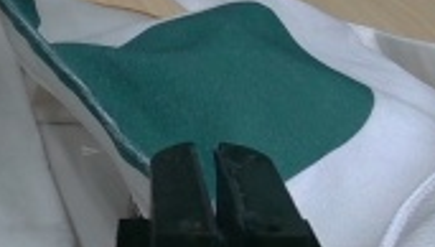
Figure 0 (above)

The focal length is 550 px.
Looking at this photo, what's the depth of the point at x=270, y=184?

92 millimetres.

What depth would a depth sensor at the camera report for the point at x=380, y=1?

518 millimetres.

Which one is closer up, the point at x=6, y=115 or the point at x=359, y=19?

The point at x=6, y=115.

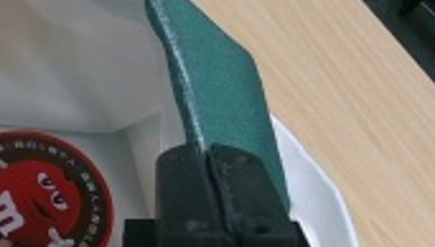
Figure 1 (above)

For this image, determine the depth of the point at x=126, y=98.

280 millimetres.

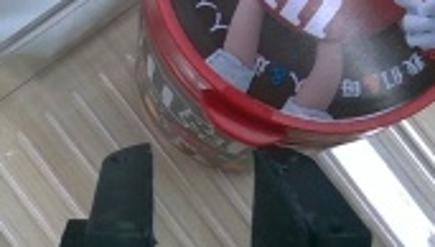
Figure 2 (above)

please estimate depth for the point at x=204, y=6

102 millimetres.

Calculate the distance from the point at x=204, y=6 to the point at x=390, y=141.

110 millimetres.

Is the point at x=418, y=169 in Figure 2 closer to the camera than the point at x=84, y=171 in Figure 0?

Yes.

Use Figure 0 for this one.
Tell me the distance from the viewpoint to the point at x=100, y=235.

264 millimetres.

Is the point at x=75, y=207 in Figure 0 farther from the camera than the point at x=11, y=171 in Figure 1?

Yes.

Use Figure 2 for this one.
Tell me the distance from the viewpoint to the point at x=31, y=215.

165 millimetres.

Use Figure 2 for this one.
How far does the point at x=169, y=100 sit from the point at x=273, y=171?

28 millimetres.

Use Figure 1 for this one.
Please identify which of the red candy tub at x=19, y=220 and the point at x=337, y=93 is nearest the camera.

The red candy tub at x=19, y=220.

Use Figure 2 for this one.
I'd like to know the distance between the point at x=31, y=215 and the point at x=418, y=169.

127 millimetres.

